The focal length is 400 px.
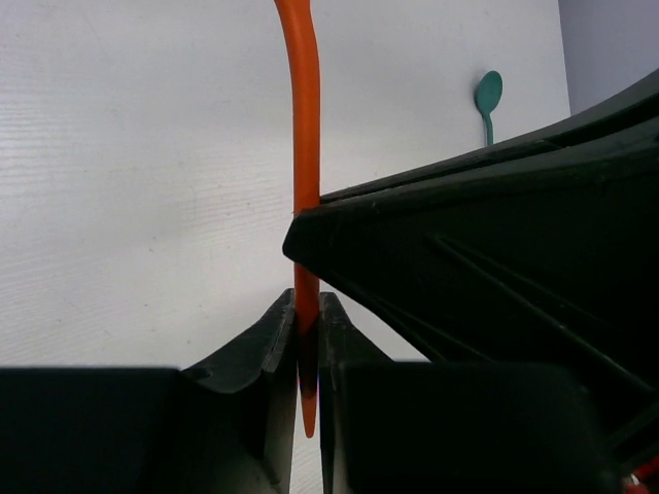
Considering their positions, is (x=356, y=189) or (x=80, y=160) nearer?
(x=356, y=189)

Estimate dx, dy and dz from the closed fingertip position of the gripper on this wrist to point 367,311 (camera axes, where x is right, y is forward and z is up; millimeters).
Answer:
(43, 211, -35)

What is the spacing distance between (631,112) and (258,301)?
10.16 inches

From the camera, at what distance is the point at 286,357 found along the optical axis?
0.333 feet

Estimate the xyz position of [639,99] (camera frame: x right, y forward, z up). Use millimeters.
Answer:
(62, 78, 30)

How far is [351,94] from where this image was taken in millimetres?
350

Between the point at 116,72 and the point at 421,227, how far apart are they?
0.819 feet

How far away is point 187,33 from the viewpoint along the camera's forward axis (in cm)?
27.3

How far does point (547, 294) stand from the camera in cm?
7.6

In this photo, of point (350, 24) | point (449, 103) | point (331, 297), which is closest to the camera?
point (331, 297)

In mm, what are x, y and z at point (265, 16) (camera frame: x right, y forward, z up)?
(-46, 305, 181)

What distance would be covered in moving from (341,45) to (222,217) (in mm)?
186

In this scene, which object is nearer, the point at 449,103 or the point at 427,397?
the point at 427,397

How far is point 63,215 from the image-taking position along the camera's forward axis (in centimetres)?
23.4

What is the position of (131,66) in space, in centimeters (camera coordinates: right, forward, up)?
(-12.4, 25.4, 11.9)

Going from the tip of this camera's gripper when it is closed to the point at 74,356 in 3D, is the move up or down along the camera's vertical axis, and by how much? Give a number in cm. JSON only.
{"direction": "down", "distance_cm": 4.5}

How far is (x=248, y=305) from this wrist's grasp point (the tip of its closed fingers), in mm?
159

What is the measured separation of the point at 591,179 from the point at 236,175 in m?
0.255

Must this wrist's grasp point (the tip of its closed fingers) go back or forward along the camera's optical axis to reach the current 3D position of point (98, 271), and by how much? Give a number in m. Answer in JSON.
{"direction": "forward", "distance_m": 0.094}

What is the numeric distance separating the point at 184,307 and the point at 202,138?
0.384 ft

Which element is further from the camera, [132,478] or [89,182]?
[89,182]

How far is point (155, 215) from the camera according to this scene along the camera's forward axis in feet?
0.859

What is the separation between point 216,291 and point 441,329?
0.221 metres

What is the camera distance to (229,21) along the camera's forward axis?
11.39 inches

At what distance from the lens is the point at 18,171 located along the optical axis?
0.728 ft

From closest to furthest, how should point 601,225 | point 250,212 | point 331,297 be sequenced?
point 601,225 → point 331,297 → point 250,212

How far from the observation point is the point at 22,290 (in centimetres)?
22.3
